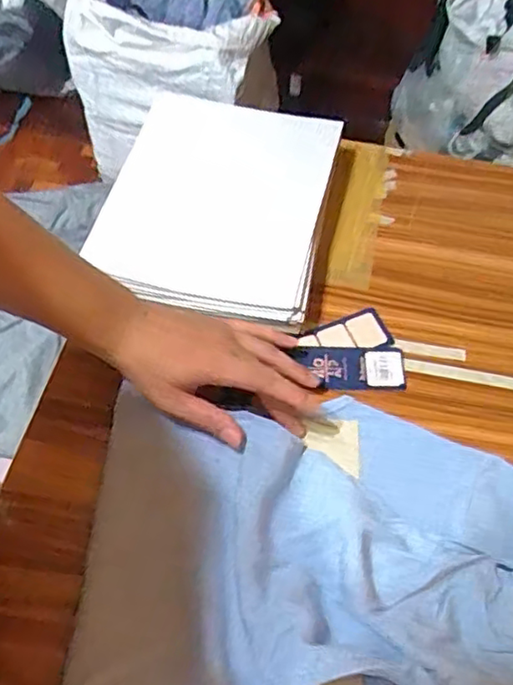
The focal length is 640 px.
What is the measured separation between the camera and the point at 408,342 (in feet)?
1.95

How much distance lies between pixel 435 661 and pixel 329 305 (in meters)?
0.33

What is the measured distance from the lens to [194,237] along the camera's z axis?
1.59 meters

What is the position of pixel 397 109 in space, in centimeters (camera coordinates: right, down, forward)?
(36.1, -59.7, 164.6)

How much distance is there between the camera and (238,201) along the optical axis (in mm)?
1451

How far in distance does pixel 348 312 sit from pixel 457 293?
0.366 feet

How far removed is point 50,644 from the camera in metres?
0.45

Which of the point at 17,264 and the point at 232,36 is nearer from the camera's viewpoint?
the point at 17,264

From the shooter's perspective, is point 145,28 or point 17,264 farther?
point 145,28

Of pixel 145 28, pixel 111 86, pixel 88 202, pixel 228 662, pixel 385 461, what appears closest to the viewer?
pixel 228 662

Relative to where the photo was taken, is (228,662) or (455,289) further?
(455,289)

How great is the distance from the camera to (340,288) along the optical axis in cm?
63.3

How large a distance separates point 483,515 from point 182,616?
0.794 feet

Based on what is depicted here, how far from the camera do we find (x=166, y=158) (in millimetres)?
1445

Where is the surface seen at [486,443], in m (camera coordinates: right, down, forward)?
(0.197, 0.087, 0.540)

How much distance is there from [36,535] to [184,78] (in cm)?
101.9

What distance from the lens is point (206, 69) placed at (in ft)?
4.09

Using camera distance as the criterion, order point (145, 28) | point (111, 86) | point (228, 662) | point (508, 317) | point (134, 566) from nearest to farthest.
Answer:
1. point (228, 662)
2. point (134, 566)
3. point (508, 317)
4. point (145, 28)
5. point (111, 86)

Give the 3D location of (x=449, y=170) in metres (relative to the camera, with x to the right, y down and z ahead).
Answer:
(0.216, -0.192, 0.716)

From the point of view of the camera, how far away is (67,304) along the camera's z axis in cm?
48.1

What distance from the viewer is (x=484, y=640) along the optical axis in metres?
0.43

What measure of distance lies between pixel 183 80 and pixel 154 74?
2.45 inches

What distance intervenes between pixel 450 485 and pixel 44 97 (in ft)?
5.73
